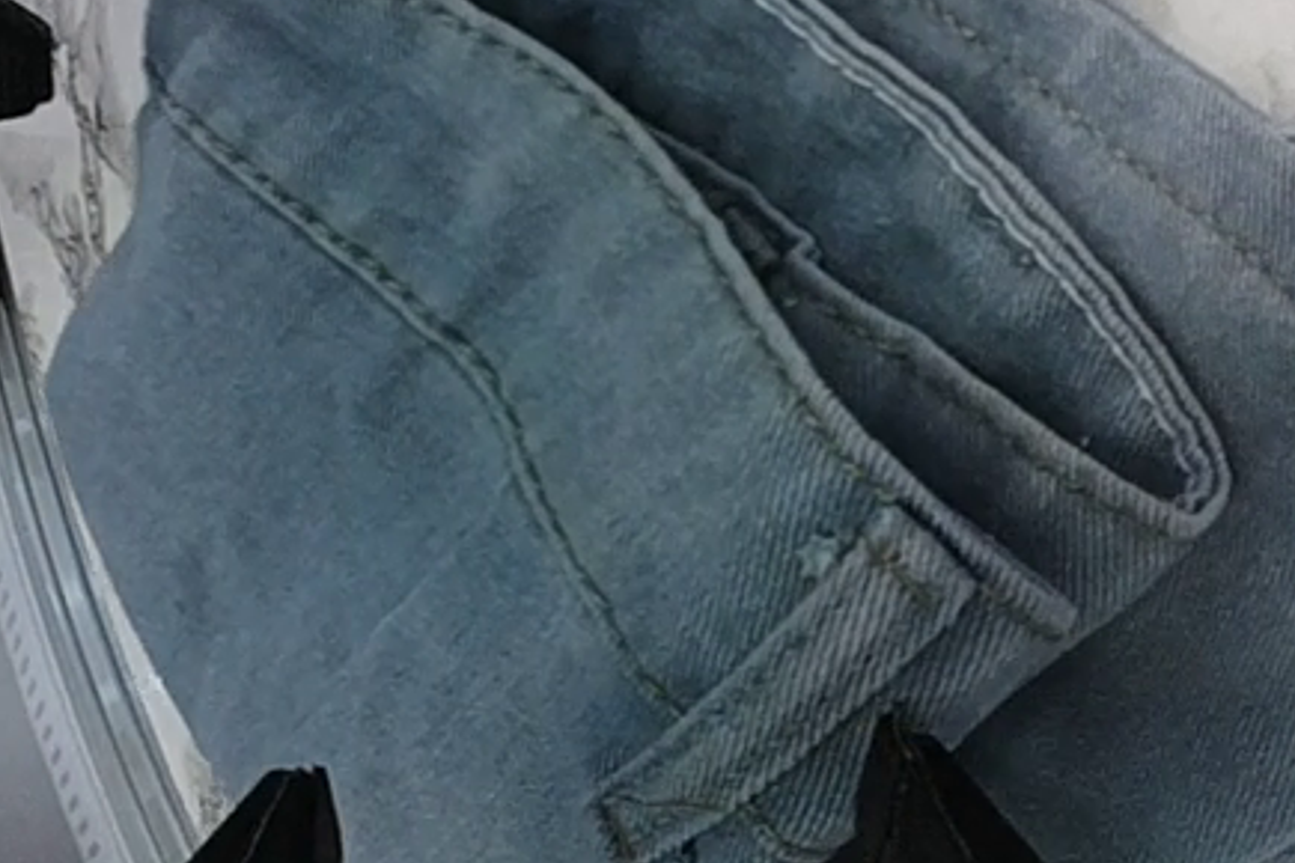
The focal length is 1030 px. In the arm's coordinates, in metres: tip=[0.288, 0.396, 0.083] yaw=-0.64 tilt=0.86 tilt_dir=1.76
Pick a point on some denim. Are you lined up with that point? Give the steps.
Denim: pixel (680, 325)
Where the gripper would land, going straight down: (666, 778)
Error right in the picture ≈ -0.002 m
Error up in the picture ≈ 0.051 m
Picture right, in the arm's axes = (cos(yaw), sin(yaw)) = (cos(-0.64), sin(-0.64)) = (0.802, -0.597)
Picture up, in the arm's axes = (-sin(yaw), cos(yaw)) = (0.597, 0.802)
Move = error right × picture right + error up × picture up = -0.002 × (0.802, -0.597) + 0.051 × (0.597, 0.802) = (0.029, 0.042) m
Goal = tip + move = (0.288, 0.396) + (0.029, 0.042) = (0.317, 0.438) m
Distance to move = √(0.029² + 0.042²) = 0.051 m
Lined up (within 0.02 m)? 0.051 ≥ 0.02, so no
